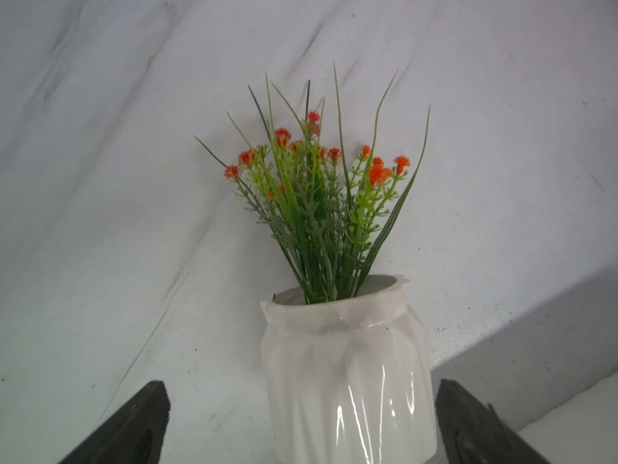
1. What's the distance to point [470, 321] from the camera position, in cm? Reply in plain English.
The camera sees point [470, 321] at a depth of 21.4 centimetres.
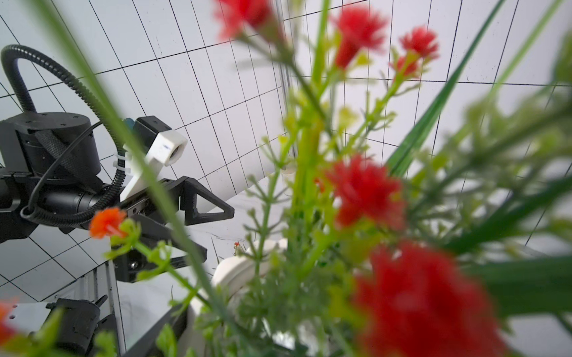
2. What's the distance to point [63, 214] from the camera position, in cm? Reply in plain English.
The camera sees point [63, 214] at a depth of 26.8 centimetres.
